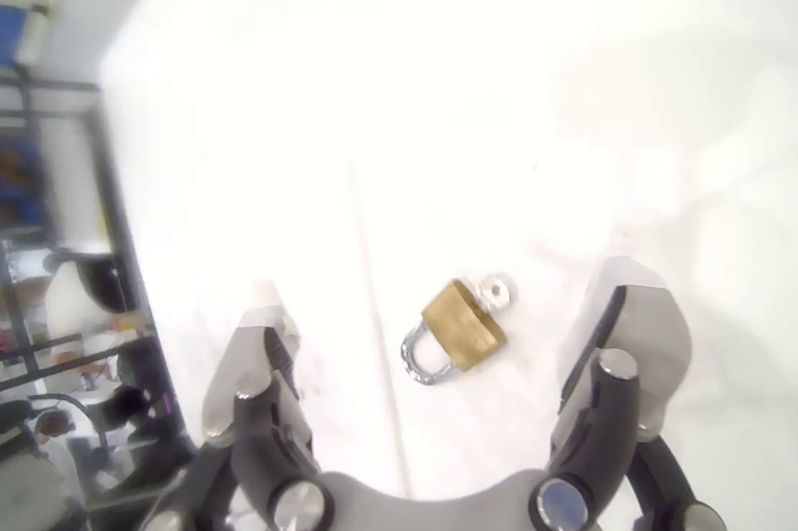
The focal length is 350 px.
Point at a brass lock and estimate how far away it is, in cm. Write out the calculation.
Location: (458, 318)
Endpoints: (433, 299), (482, 360)
Size in the image = √((482 - 433)² + (360 - 299)²) = 78 px
True size ≈ 4.3 cm
Depth = focal length × true size / size in the image = 350 × 4.3 / 78 = 19.3 cm
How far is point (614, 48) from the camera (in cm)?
13.4
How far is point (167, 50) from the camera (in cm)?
32.4
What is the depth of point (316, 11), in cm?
21.3
